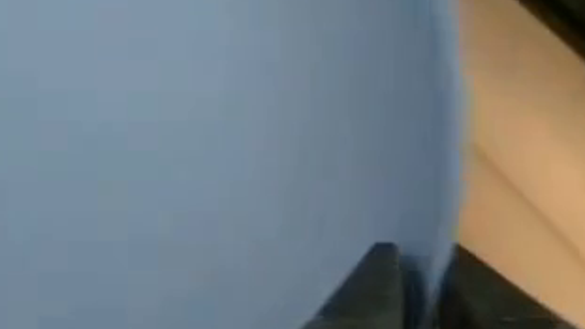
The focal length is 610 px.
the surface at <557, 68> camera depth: 5 inches.
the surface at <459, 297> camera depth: 3 inches.
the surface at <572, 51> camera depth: 5 inches.
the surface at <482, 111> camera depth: 5 inches.
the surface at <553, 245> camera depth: 5 inches.
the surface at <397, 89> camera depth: 5 inches.
